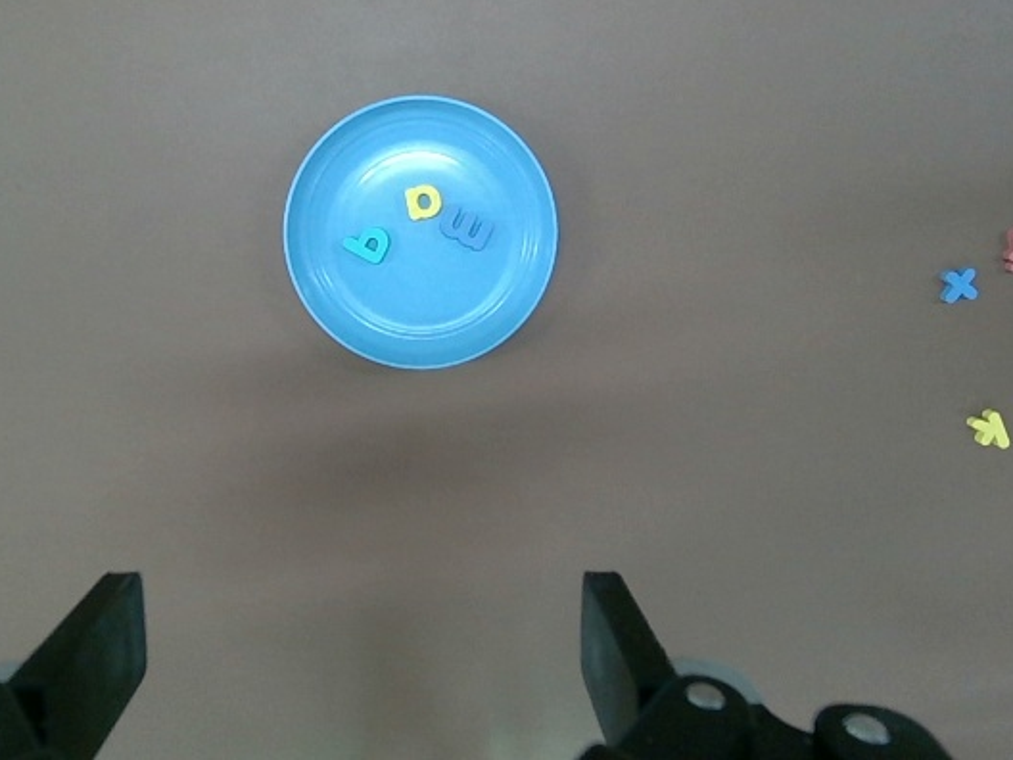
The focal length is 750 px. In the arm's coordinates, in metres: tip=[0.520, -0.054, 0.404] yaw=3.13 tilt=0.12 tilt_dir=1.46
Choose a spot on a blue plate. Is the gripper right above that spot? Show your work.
Blue plate: at (426, 317)
Going straight down, the gripper lands at: (405, 277)
Error right in the picture ≈ 0.016 m
Error up in the picture ≈ -0.031 m
Picture right, in the arm's axes = (cos(yaw), sin(yaw)) = (cos(3.13), sin(3.13)) = (-1.000, 0.012)
Picture up, in the arm's axes = (-sin(yaw), cos(yaw)) = (-0.012, -1.000)
Move = error right × picture right + error up × picture up = 0.016 × (-1.000, 0.012) + (-0.031) × (-0.012, -1.000) = (-0.016, 0.031) m
Target = tip + move = (0.520, -0.054) + (-0.016, 0.031) = (0.504, -0.023) m
Distance to move = √((-0.016)² + 0.031²) = 0.035 m
Lined up (within 0.02 m)? 0.035 ≥ 0.02, so no
